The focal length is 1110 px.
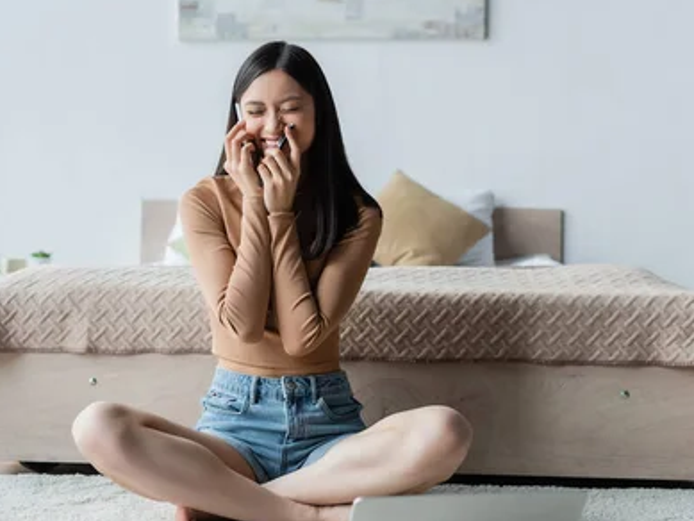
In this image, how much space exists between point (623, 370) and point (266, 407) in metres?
0.89

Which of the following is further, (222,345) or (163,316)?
(163,316)

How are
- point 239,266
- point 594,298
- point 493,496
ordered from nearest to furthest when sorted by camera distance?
point 493,496
point 239,266
point 594,298

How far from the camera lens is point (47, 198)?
14.7ft

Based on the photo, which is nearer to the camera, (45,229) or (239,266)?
(239,266)

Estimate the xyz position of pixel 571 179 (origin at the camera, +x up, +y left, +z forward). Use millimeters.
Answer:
(320, -883, 4414)

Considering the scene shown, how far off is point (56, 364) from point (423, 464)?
3.38ft

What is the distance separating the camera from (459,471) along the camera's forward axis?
8.40 ft

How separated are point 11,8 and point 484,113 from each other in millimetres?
1976

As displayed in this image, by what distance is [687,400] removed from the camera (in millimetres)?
2472

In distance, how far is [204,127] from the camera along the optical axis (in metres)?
4.46

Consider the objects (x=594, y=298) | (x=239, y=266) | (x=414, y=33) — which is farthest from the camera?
(x=414, y=33)

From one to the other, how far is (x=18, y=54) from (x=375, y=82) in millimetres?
1467

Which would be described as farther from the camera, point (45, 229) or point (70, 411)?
point (45, 229)

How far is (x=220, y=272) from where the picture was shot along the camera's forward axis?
2036mm

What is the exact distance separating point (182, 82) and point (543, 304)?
95.1 inches

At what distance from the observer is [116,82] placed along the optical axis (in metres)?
4.47

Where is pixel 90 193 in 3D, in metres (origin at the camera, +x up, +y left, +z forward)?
(0.27, 1.05, 4.47)

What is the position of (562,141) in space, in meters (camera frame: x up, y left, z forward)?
(0.47, -0.85, 4.41)

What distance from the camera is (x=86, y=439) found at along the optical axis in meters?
1.85

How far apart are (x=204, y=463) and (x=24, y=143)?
2.95m

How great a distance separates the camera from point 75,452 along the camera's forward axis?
2511mm

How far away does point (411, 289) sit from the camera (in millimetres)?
2551
